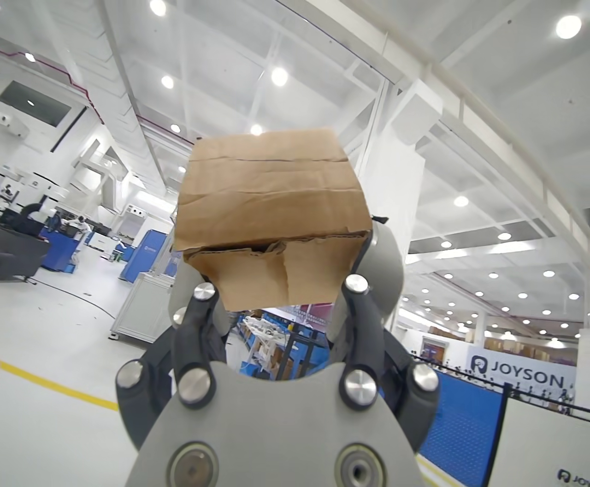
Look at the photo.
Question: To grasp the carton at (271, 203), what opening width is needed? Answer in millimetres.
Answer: 83mm.

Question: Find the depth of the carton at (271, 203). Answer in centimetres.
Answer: 9.8cm.

